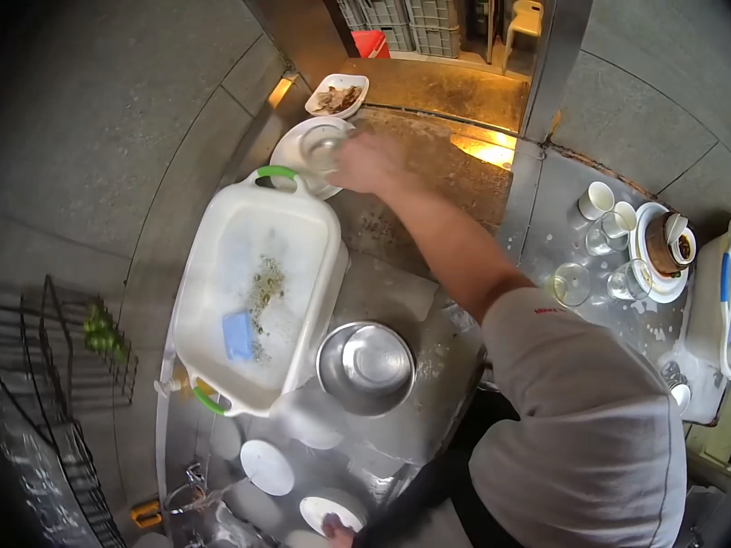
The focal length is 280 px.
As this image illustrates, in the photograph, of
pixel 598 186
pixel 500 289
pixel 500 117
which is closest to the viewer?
pixel 500 289

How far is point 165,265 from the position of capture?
492 mm

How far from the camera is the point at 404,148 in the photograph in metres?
0.58

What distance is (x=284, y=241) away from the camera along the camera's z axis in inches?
20.75

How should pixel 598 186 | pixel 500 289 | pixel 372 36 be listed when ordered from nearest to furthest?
1. pixel 500 289
2. pixel 598 186
3. pixel 372 36

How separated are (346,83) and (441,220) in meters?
0.55

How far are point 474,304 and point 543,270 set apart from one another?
10.13 inches

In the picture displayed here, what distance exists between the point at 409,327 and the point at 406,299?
5.6 centimetres

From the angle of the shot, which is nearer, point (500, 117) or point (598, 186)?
point (598, 186)

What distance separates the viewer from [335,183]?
417 millimetres

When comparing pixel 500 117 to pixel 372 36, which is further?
pixel 372 36

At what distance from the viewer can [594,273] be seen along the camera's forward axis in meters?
0.44

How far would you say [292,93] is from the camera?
59.9 cm

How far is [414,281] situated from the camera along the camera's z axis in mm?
560

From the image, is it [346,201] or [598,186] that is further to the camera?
[346,201]

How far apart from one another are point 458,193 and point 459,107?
0.25 m

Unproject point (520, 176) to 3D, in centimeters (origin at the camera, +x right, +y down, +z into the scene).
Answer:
(33.2, -21.0, 51.5)

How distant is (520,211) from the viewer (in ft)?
1.68

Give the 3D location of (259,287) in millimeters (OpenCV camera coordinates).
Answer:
(-222, 29, 561)

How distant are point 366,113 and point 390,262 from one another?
398 mm

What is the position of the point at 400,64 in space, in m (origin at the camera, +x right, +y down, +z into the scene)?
(0.091, -0.609, 0.647)

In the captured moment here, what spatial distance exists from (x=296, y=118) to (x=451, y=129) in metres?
0.40

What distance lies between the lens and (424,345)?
523mm
